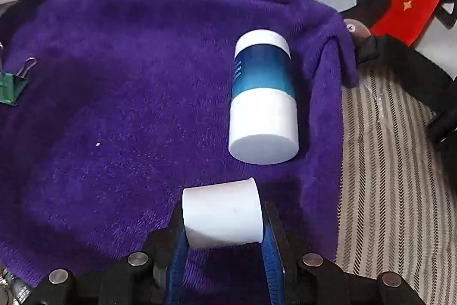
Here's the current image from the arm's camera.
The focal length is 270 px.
**teleop here, will the white cylinder seen at (264, 133) fit between the pads at 2 cm open?**
no

**If I'm looking through this camera, how far away is the purple towel seen at (120, 119), in cm? Round it.**
roughly 16 cm

**I want to know how far the white cylinder seen at (264, 133) is from the purple towel seen at (120, 119). (in cm) Round it.**
roughly 10 cm

**For this image, determine the depth of the white cylinder seen at (264, 133). (in cm) Round it.**
roughly 12 cm

